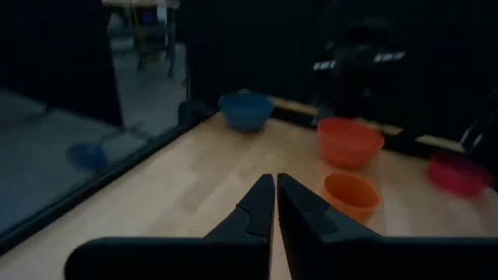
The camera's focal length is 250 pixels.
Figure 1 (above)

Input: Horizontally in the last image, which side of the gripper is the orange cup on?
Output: Right
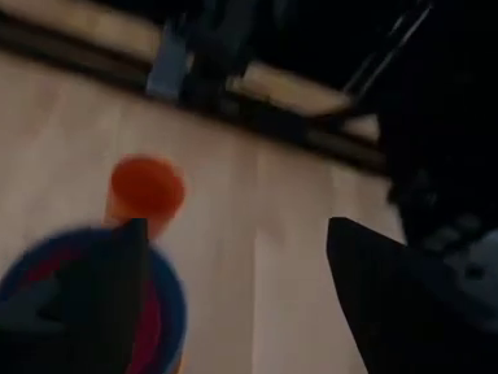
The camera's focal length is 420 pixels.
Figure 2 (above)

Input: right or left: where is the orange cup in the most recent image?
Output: Left
